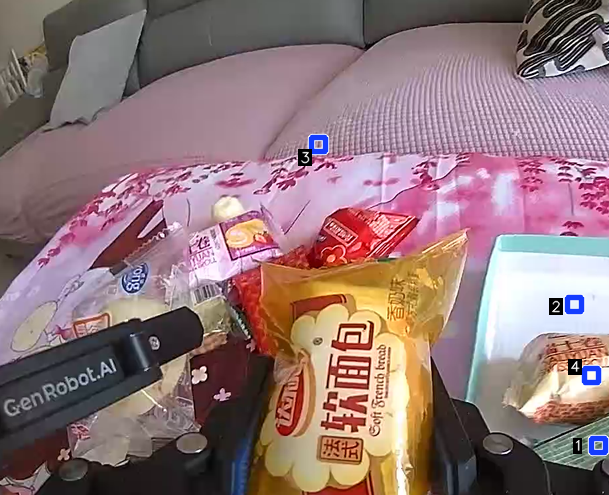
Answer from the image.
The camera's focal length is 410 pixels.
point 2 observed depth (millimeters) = 208
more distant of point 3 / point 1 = point 3
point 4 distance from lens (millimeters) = 135
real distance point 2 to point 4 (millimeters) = 88
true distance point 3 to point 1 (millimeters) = 425
